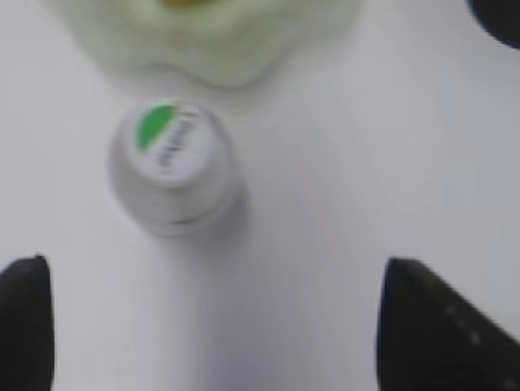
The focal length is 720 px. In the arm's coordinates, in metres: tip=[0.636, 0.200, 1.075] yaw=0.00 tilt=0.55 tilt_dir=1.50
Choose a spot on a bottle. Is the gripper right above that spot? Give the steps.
Bottle: at (177, 183)
Spot straight below the gripper: (182, 265)
Offset right in the image ≈ -0.005 m
Offset up in the image ≈ 0.032 m
Image right, in the arm's axes = (cos(yaw), sin(yaw)) = (cos(0.00), sin(0.00)) = (1.000, 0.000)
Image up, in the arm's axes = (-sin(yaw), cos(yaw)) = (0.000, 1.000)
Move = offset right · image right + offset up · image up = -0.005 · (1.000, 0.000) + 0.032 · (0.000, 1.000) = (-0.005, 0.032) m
New position = tip + move = (0.636, 0.200) + (-0.005, 0.032) = (0.631, 0.232) m
Distance to move = √((-0.005)² + 0.032²) = 0.032 m
Lined up (within 0.02 m)? 0.032 ≥ 0.02, so no
